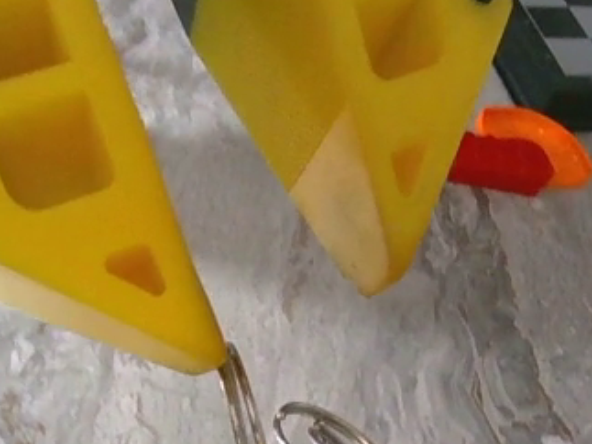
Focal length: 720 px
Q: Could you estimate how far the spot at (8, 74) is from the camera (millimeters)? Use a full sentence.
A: The camera sees the spot at (8, 74) at a depth of 75 millimeters.
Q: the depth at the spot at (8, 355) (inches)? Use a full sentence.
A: In camera coordinates, the spot at (8, 355) has a depth of 14.5 inches.
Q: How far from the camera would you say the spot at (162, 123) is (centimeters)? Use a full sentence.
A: The spot at (162, 123) is at a depth of 48.8 centimeters.
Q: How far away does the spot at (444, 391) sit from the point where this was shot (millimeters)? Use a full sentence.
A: Measured from the camera, the spot at (444, 391) is 403 millimeters away.
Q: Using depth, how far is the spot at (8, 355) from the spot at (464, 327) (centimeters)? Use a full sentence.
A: Between the spot at (8, 355) and the spot at (464, 327), the distance is 26.0 centimeters.
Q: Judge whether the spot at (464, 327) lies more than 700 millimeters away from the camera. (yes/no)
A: no
